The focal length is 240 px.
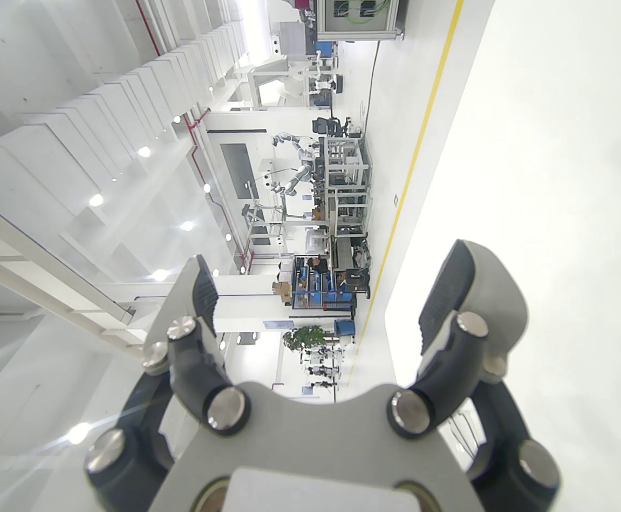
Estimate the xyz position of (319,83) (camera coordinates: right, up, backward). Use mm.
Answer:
(232, 4353, -5706)

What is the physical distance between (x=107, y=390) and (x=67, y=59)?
5.310 meters

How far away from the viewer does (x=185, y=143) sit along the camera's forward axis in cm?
520.7

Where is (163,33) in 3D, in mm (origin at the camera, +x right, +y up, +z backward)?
(-2825, 4326, -4484)

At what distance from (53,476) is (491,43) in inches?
237.91

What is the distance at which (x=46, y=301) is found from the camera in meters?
3.376

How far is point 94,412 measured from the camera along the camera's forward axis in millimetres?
4426

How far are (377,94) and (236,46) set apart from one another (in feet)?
14.387

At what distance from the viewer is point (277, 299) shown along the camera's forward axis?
20.598 ft

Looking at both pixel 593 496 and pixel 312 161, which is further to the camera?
pixel 312 161

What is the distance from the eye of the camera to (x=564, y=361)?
9.94 inches

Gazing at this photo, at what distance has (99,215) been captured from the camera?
3822 millimetres

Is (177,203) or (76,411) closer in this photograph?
(76,411)

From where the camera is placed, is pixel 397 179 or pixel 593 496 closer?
pixel 593 496

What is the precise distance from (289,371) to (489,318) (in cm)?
815.7

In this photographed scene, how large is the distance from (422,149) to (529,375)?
7.233ft

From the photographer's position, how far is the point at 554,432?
0.268m

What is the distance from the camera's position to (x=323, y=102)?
5923 mm

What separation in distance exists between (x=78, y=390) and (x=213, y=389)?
5.966 meters

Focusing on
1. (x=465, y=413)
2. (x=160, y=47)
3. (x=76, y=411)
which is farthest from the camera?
(x=160, y=47)

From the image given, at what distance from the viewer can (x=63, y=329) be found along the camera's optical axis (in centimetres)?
396.8

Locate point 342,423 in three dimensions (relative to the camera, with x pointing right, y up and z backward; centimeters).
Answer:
(0.8, -3.9, -5.9)

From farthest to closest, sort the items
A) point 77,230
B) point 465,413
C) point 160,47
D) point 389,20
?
point 160,47, point 77,230, point 389,20, point 465,413
